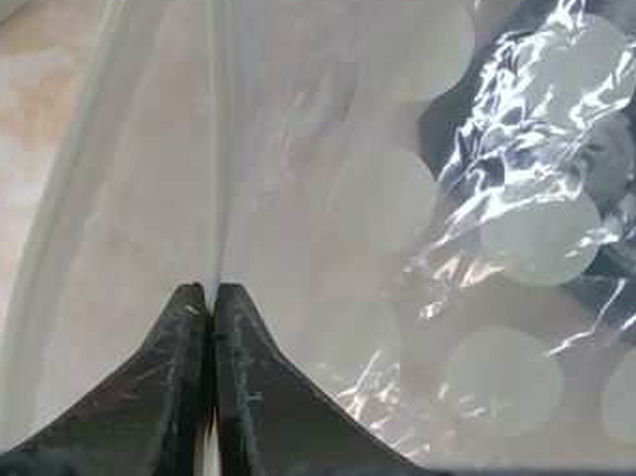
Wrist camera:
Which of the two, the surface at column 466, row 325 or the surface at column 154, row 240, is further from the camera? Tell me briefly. Probably the surface at column 154, row 240.
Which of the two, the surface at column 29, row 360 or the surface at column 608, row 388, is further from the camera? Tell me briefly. Probably the surface at column 29, row 360.
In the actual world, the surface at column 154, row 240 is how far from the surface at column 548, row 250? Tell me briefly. approx 17.3 centimetres
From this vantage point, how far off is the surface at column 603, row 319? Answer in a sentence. I'd say 28.9 centimetres.
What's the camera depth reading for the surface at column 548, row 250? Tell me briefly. Around 29.3 centimetres.
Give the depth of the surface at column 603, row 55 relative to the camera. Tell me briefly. About 28.3 centimetres from the camera.
